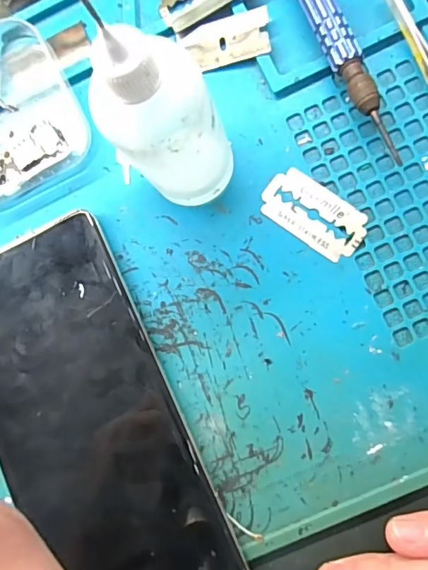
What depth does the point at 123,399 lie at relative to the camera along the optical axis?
0.180 meters

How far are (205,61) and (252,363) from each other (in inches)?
4.99

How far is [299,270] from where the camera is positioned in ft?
0.599

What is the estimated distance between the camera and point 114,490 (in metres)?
0.177

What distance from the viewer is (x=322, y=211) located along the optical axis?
0.183 meters

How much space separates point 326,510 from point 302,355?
0.187ft

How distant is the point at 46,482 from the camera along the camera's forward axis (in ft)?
0.605

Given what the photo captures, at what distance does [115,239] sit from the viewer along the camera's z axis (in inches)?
7.81

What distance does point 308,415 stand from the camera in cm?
17.4

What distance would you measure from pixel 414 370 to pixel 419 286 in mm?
31

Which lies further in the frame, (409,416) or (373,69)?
(373,69)

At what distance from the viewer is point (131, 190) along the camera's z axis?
0.657 ft

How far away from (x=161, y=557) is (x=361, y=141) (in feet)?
0.578

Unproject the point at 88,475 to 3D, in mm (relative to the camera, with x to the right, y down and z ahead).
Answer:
(-47, 73, 181)

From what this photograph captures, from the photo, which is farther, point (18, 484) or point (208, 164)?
point (18, 484)

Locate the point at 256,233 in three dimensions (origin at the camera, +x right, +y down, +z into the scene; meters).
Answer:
(0.017, -0.021, 0.188)

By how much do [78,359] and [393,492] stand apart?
12.8 cm

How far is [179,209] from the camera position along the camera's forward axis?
19.5cm

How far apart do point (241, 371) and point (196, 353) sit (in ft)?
0.064

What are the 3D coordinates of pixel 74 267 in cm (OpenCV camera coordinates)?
(-5.5, -0.7, 19.1)

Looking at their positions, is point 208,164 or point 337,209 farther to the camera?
point 337,209
